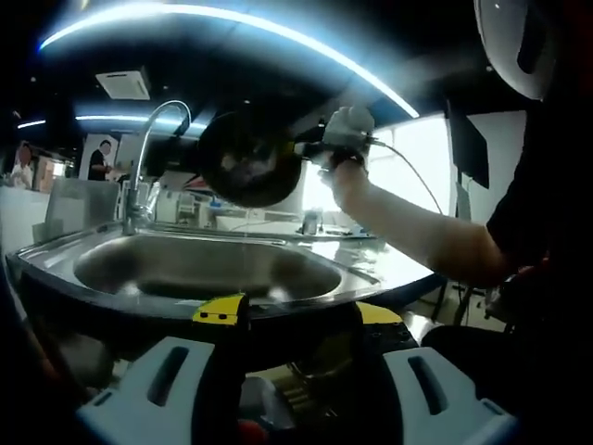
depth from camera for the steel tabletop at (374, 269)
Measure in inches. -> 13.6
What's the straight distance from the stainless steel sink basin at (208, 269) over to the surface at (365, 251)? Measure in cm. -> 41.2
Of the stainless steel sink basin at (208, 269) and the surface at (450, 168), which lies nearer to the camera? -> stainless steel sink basin at (208, 269)
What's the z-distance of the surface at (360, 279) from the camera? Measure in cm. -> 28.7
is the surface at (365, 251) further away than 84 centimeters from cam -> No.
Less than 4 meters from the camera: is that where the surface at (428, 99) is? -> Yes.
